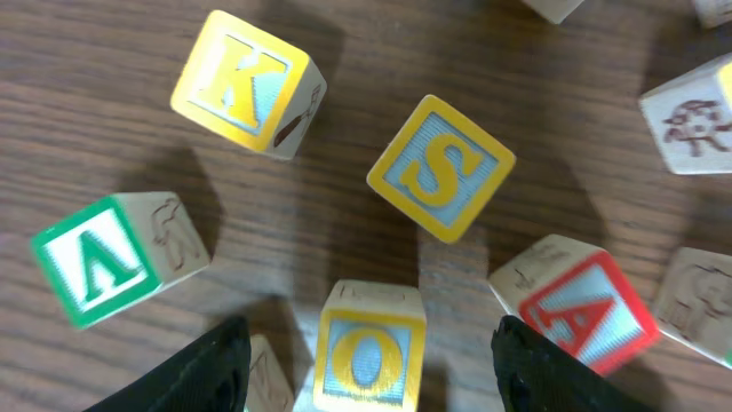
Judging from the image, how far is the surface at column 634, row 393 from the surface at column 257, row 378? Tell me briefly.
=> ~130 mm
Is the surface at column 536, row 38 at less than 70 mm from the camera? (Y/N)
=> N
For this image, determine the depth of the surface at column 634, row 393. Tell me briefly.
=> Somewhere near 130 mm.
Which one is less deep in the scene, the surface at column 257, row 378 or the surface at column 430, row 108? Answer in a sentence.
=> The surface at column 430, row 108 is nearer.
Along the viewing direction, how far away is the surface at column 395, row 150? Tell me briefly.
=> 100 mm from the camera.
